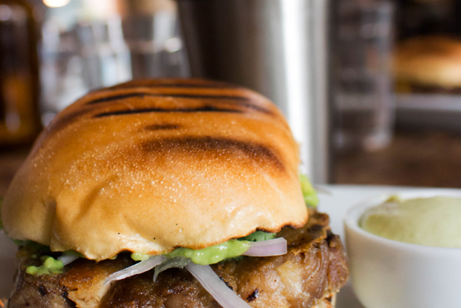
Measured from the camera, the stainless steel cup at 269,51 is 17 in away.
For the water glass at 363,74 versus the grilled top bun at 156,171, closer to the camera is the grilled top bun.
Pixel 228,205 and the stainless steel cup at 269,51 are 7 in apart.
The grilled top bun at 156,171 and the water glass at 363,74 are 16 in apart.
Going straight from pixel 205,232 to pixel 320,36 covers 8 in.
